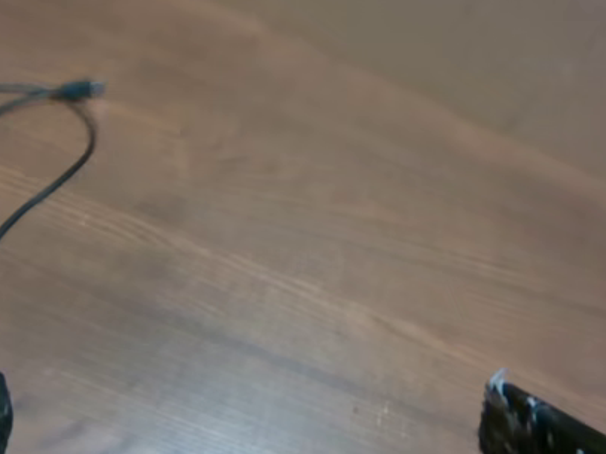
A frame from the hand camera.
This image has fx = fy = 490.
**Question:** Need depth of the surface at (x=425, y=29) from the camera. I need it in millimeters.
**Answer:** 622

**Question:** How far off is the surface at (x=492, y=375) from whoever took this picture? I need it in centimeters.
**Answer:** 43.3

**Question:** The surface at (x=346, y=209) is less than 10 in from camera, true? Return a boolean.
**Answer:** False

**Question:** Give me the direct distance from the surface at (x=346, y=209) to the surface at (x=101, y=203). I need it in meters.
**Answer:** 0.231

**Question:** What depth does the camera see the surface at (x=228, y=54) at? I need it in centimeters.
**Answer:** 56.7

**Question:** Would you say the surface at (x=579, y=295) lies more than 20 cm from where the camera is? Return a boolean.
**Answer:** True

